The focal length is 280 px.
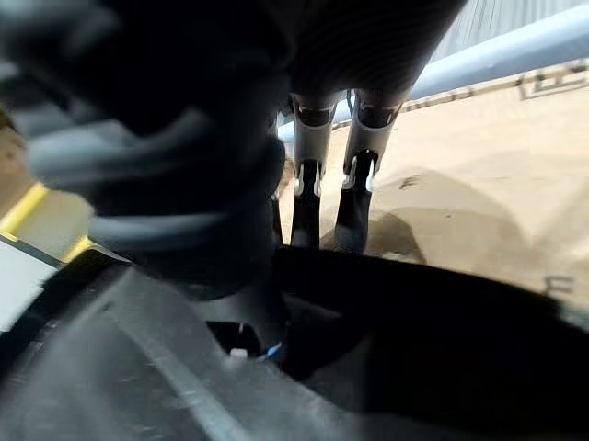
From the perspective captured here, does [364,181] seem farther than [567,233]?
Yes

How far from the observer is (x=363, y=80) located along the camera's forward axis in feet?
0.23

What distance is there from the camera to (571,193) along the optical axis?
0.392 ft

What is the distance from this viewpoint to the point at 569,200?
4.64 inches

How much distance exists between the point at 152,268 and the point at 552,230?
0.11 m

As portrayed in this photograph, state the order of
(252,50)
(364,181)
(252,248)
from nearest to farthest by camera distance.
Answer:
(252,50)
(252,248)
(364,181)

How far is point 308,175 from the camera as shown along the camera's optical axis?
141mm

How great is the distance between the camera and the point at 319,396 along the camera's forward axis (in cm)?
7.5

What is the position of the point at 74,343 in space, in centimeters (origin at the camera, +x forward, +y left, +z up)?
(17.1, 13.0, -7.0)

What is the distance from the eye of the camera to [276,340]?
0.08 m

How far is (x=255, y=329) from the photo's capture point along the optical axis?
0.253 ft

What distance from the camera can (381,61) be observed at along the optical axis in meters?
0.06

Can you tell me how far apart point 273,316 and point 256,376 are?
0.073ft

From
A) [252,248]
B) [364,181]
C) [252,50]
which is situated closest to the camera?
[252,50]

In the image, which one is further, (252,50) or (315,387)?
(315,387)

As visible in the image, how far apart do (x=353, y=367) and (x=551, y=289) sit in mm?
56

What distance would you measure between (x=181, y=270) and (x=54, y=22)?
0.05m

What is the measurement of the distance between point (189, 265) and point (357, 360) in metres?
0.05

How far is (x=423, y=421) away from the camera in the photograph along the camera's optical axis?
0.06m

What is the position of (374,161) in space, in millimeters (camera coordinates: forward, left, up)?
(126, -40, 32)

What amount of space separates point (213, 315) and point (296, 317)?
2.6 centimetres

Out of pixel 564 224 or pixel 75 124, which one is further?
pixel 564 224

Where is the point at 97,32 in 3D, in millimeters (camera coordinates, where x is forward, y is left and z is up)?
(33, 22, 24)
